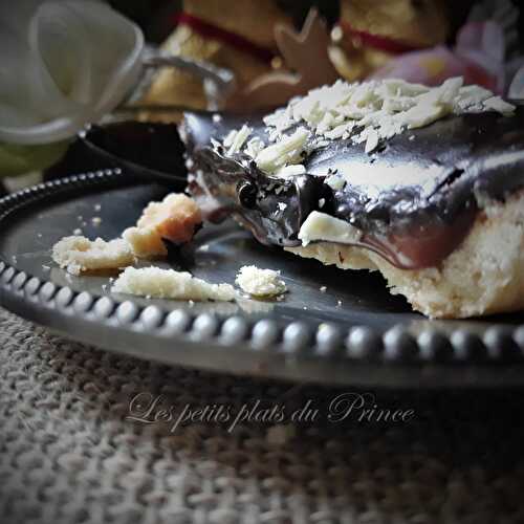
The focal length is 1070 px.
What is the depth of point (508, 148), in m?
0.23
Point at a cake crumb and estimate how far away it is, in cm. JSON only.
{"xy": [170, 285], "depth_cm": 23.7}
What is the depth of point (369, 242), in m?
0.24
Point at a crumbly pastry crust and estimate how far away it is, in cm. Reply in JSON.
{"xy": [91, 254], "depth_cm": 25.8}
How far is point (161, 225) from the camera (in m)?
0.28
